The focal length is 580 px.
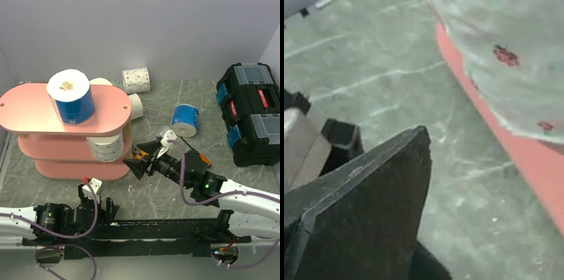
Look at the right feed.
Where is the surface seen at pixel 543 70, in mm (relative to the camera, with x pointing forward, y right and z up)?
(187, 38, 22)

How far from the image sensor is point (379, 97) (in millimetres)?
567

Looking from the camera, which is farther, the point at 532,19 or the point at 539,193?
the point at 539,193

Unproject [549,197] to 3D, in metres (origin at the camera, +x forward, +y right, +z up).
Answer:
(0.400, 0.086, -0.040)

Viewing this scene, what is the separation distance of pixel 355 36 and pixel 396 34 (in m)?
0.048

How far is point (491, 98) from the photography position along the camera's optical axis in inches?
8.75

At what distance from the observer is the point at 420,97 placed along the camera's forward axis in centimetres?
54.7

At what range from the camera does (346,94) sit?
0.586 m

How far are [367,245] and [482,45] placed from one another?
0.092 metres

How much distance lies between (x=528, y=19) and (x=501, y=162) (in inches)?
12.08

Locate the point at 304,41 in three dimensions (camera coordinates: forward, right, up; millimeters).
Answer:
(659, -121, 105)

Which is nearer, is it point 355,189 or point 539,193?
point 355,189

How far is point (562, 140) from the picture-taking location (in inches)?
8.61

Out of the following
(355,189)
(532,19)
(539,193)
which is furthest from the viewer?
(539,193)

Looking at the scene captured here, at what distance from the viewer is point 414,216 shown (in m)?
0.148

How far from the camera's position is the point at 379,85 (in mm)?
575

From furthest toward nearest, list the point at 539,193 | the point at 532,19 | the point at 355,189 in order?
the point at 539,193
the point at 532,19
the point at 355,189

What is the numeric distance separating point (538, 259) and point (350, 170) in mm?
312

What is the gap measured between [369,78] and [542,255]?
0.859 ft

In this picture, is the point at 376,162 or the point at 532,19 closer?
the point at 376,162

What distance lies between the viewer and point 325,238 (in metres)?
0.101

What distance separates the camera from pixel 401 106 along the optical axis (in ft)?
1.800

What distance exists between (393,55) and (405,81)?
4.2 centimetres
